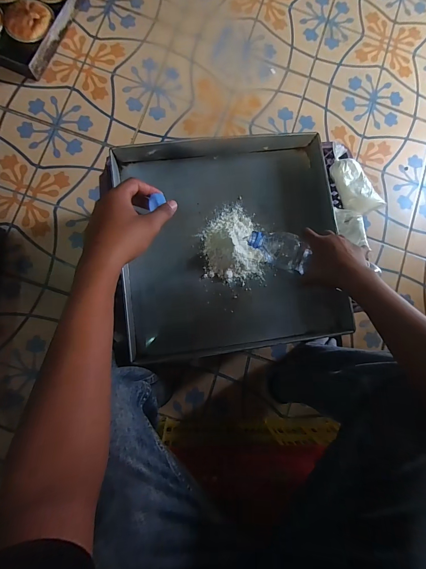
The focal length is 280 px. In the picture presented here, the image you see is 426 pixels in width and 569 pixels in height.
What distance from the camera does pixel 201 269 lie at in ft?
2.048

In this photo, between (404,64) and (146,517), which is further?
(404,64)

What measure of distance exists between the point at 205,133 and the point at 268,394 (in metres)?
0.878

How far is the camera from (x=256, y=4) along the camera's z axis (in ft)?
3.437

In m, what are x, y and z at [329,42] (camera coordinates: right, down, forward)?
(0.440, -0.916, 1.065)

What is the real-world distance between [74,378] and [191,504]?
285mm

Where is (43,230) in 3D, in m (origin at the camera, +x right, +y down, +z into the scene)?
(-0.532, -0.171, 0.882)

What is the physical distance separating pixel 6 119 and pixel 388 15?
4.838 ft

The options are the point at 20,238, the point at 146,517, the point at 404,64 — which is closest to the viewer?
the point at 146,517

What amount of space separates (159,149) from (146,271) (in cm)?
28.4

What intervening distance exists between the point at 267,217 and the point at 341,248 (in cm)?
24.6

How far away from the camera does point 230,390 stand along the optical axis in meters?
0.863

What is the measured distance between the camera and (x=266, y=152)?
2.147 feet

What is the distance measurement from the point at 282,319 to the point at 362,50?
115.0cm

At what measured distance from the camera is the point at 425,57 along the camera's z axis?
1.094 m

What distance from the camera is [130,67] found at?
0.980 metres

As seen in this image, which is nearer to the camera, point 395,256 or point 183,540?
point 183,540

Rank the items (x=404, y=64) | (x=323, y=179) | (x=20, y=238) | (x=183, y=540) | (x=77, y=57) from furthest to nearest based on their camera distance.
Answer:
(x=404, y=64), (x=77, y=57), (x=20, y=238), (x=323, y=179), (x=183, y=540)

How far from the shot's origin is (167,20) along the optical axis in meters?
1.019

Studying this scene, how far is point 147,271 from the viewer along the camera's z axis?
60.8 cm

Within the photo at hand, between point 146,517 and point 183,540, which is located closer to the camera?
point 146,517

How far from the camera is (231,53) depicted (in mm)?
1006

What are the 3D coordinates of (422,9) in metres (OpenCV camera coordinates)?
(0.846, -1.108, 1.137)
